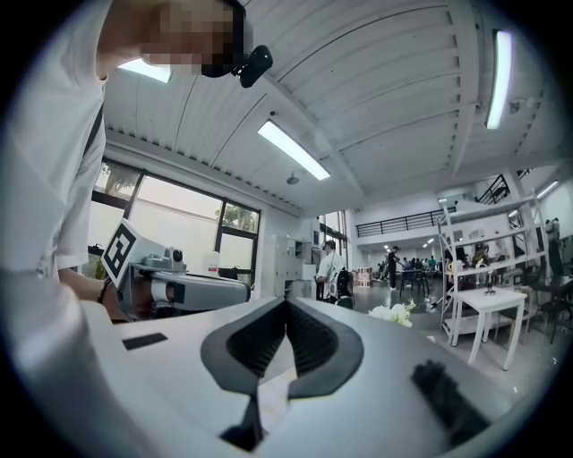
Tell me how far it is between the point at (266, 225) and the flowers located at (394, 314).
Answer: 9.8 feet
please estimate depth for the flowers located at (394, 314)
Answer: 1.0 feet
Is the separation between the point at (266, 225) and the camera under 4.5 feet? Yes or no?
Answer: No
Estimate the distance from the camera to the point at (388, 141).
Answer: 4.9 feet
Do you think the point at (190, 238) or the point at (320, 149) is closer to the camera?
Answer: The point at (320, 149)
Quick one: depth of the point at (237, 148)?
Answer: 6.1 feet
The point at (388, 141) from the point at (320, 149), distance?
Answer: 3.4 feet
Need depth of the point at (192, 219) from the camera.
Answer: 7.6 feet
